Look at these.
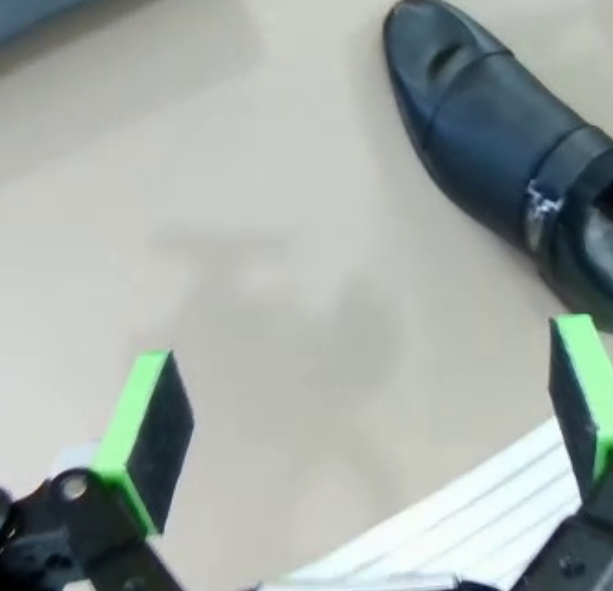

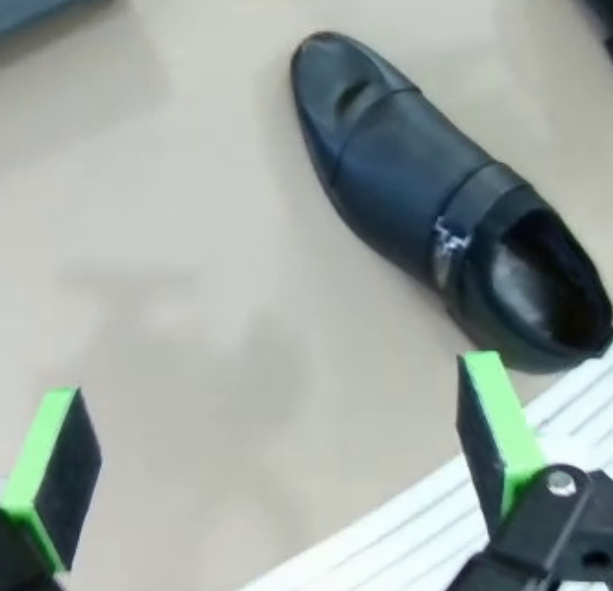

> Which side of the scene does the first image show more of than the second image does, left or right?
Left.
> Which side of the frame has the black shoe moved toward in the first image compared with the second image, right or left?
Right.
